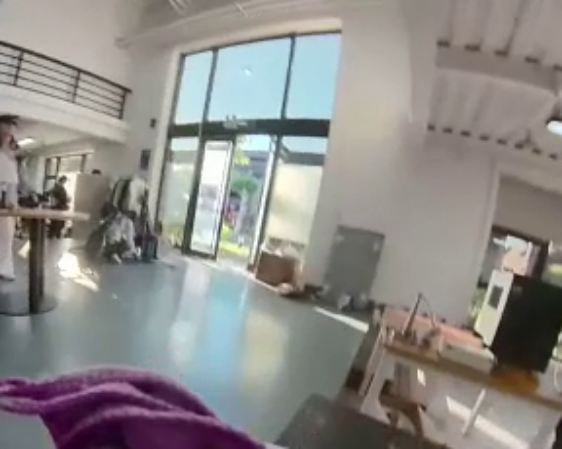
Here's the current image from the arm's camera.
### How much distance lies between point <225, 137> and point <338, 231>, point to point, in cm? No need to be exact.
Approximately 252 centimeters.

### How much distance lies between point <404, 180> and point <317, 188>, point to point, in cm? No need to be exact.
Approximately 126 centimeters.

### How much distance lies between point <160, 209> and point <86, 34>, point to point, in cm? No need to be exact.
Approximately 359 centimeters.

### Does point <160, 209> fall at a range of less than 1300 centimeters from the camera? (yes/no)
yes

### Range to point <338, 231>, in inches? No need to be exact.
I'd say 164 inches.

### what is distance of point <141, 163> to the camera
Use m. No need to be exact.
I'd say 5.31 meters.

